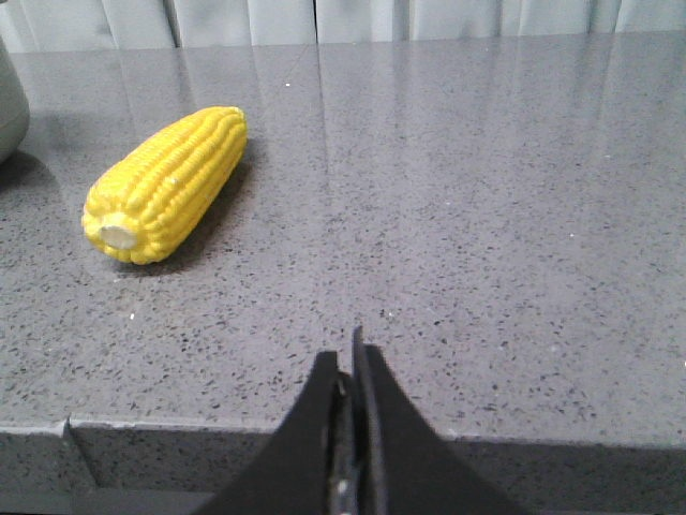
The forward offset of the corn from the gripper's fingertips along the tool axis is 14.4 cm.
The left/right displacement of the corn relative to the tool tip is 9.5 cm to the left.
